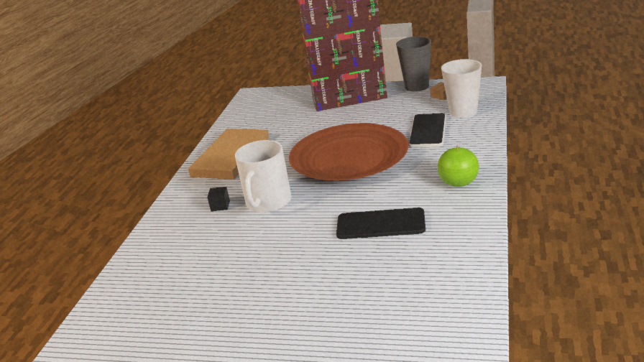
### Please report the distance between the lens and the plate at pixel 348,151. I need it in feet.
4.9 feet

### Tell me how far it is between point 291,327 and the cube at pixel 218,199. I need it in feet.
1.3 feet

### Could you check if the phone at pixel 381,223 is closer to the camera than 2 feet? (Y/N)
N

